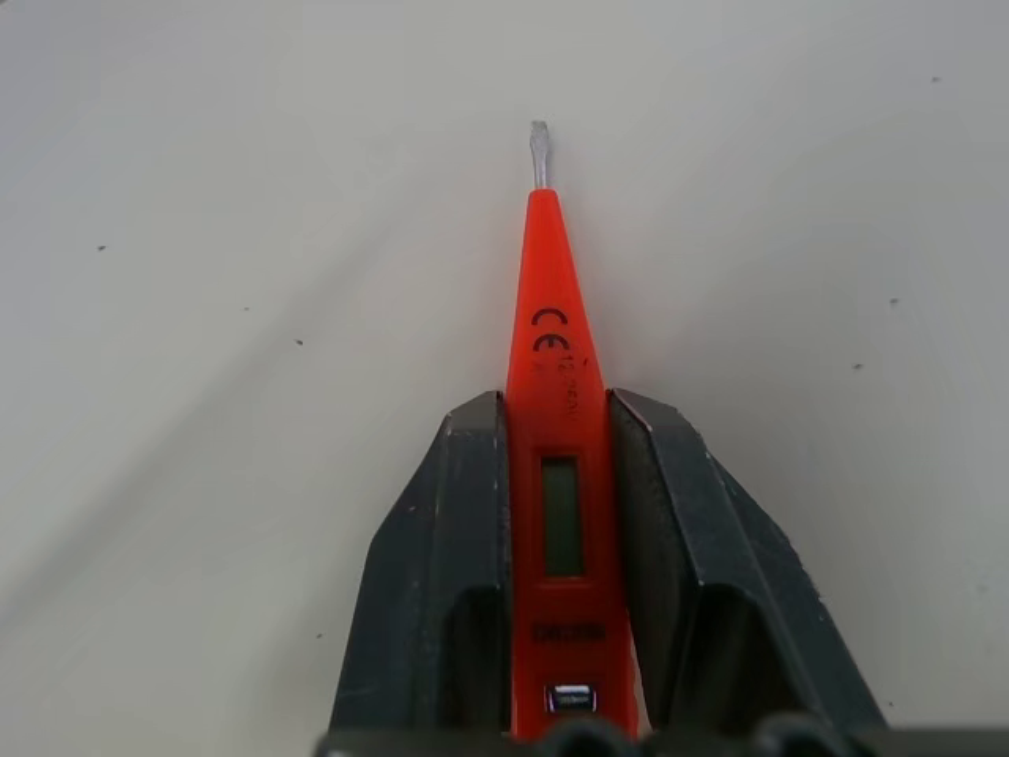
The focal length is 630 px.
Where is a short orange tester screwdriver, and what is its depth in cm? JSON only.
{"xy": [546, 395], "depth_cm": 9.0}
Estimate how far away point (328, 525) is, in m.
0.097
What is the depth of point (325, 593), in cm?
9.3
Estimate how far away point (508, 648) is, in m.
0.065
